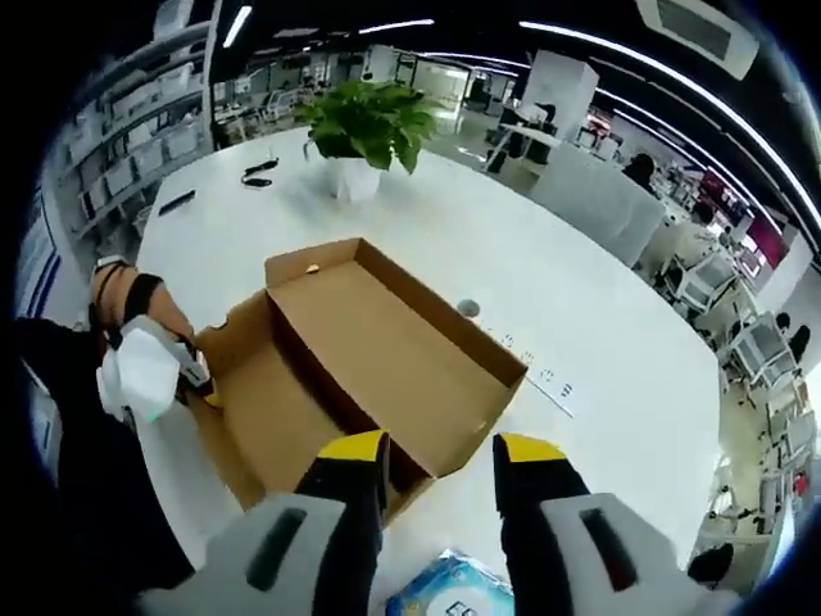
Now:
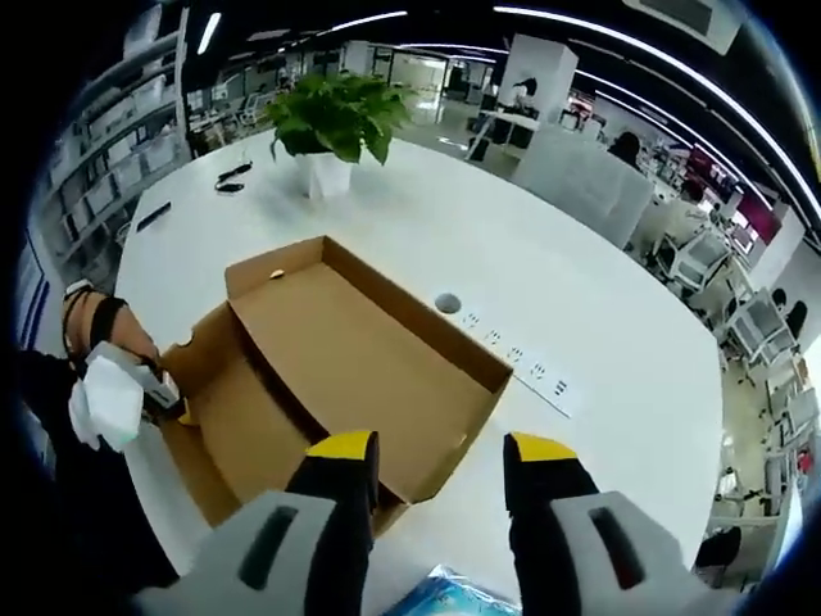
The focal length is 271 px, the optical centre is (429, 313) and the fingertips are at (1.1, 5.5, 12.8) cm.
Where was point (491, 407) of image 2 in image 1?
[507, 400]
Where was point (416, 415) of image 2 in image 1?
[441, 401]
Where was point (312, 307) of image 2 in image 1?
[347, 301]
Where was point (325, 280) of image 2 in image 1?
[357, 277]
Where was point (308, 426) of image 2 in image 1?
[336, 413]
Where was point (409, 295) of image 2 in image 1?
[437, 297]
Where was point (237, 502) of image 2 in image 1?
[262, 483]
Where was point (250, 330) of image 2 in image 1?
[289, 318]
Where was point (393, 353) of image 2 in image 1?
[421, 347]
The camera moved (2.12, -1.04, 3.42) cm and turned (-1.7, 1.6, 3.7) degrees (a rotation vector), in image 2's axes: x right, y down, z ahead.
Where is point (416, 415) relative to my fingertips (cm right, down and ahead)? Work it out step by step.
Same point in image 1: (441, 401)
Lens distortion: small
Without the rotation = (441, 401) rotated by (1.7, -1.6, -3.7) degrees = (439, 391)
Disparity in y = 391 − 415 = -24 px
Pixels from centre = 391 − 313 = 78 px
Depth = (focal length × move down − pixels from centre × move ahead) / disparity = (271 × (-1.04) − 78 × 3.42) / (-24) = (-281.84 − 266.76) / (-24) = -548.6 / (-24) = 22.9 cm
Right of the camera ≈ -1.2 cm
Down from the camera ≈ 9.0 cm
From the fingertips = (right, down, depth) − fingertips = (-1.2, 9.0, 22.9) − (1.1, 5.5, 12.8) = (-2.3, 3.5, 10.1) cm
Between the fingers? no
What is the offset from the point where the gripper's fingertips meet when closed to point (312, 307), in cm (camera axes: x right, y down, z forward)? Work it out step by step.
Same point in image 1: (347, 301)
Lens distortion: too large to triangulate
Depth by eye ≈ 28.4 cm
Right of the camera ≈ -13.1 cm
Down from the camera ≈ -0.7 cm
From the fingertips = (right, down, depth) − fingertips = (-13.1, -0.7, 28.4) − (1.1, 5.5, 12.8) = (-14.2, -6.2, 15.6) cm
Between the fingers? no
